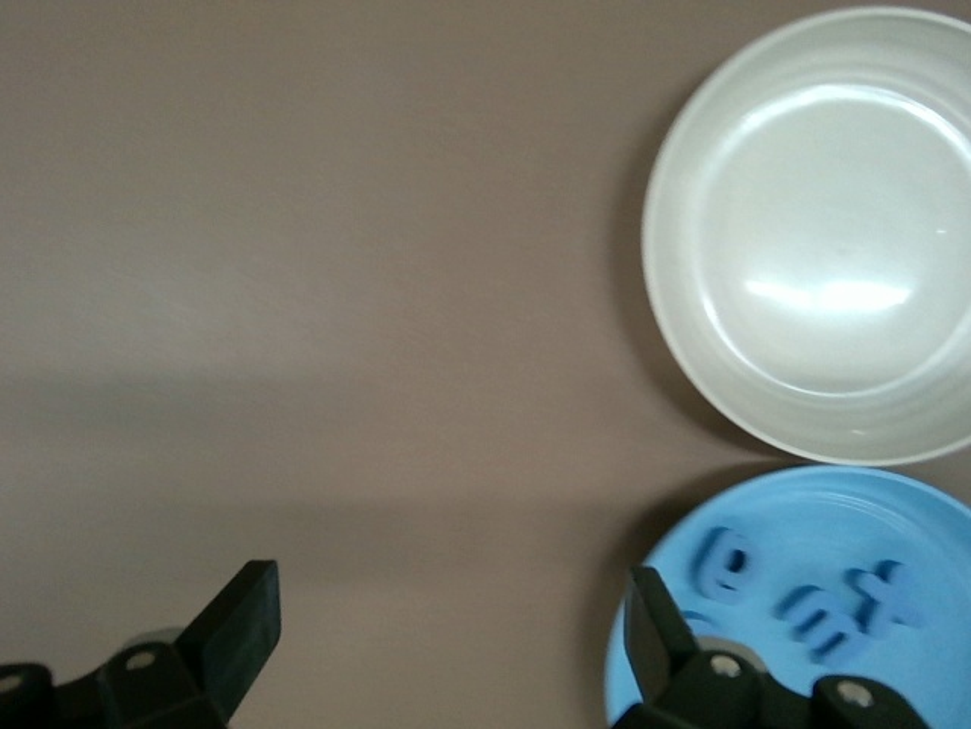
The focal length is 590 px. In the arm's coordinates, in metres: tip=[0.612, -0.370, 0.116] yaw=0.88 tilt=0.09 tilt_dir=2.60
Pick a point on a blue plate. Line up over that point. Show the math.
Blue plate: at (926, 509)
Spot straight below the gripper: (473, 500)
Gap right in the picture ≈ 0.204 m
Gap up in the picture ≈ -0.004 m
Picture right, in the arm's axes = (cos(yaw), sin(yaw)) = (cos(0.88), sin(0.88)) = (0.637, 0.771)
Picture up, in the arm's axes = (-sin(yaw), cos(yaw)) = (-0.771, 0.637)
Move = gap right · picture right + gap up · picture up = 0.204 · (0.637, 0.771) + (-0.004) · (-0.771, 0.637) = (0.133, 0.155) m
Target = tip + move = (0.612, -0.370) + (0.133, 0.155) = (0.745, -0.215) m
Length of the move = √(0.133² + 0.155²) = 0.204 m
Lined up to begin with (within 0.02 m)? 0.204 ≥ 0.02, so no
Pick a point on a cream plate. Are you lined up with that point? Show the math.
Cream plate: at (683, 228)
Spot straight below the gripper: (473, 500)
Gap right in the picture ≈ 0.099 m
Gap up in the picture ≈ 0.126 m
Picture right, in the arm's axes = (cos(yaw), sin(yaw)) = (cos(0.88), sin(0.88)) = (0.637, 0.771)
Picture up, in the arm's axes = (-sin(yaw), cos(yaw)) = (-0.771, 0.637)
Move = gap right · picture right + gap up · picture up = 0.099 · (0.637, 0.771) + 0.126 · (-0.771, 0.637) = (-0.034, 0.157) m
Target = tip + move = (0.612, -0.370) + (-0.034, 0.157) = (0.578, -0.213) m
Length of the move = √((-0.034)² + 0.157²) = 0.161 m
Lined up (within 0.02 m)? 0.161 ≥ 0.02, so no
